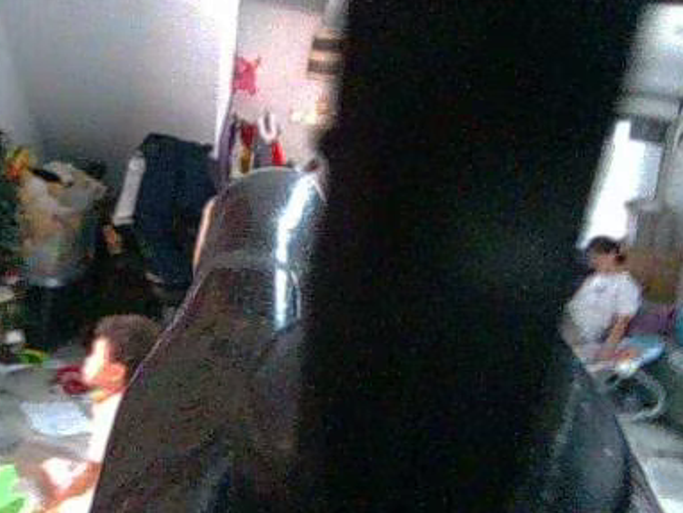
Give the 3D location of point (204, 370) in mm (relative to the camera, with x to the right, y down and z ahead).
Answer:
(-13, 11, 70)

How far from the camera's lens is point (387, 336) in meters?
0.062

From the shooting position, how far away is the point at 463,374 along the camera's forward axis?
2.49 inches

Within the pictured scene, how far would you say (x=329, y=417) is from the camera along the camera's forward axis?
0.065 m

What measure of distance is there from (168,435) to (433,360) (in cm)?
2.6

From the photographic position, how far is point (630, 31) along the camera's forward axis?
55 mm

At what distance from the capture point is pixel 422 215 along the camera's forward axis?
0.194 feet

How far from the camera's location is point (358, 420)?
65 millimetres

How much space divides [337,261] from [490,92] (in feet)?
0.060

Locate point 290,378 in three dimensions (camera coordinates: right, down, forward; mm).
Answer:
(-5, 11, 69)

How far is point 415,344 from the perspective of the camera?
0.205ft

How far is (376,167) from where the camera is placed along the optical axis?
58 millimetres

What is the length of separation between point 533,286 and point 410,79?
20mm

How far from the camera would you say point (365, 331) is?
6.3 centimetres

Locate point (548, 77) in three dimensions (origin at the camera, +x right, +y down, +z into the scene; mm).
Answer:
(16, -14, 56)

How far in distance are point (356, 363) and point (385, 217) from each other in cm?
1.3
